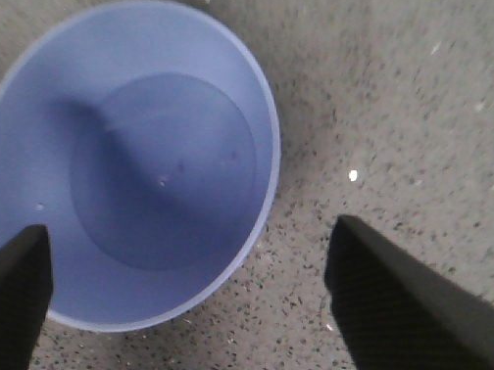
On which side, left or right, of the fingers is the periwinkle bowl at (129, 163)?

left

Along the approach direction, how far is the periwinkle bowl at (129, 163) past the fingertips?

163mm

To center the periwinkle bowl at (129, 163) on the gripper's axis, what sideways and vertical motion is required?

36mm to the left, then 52mm down

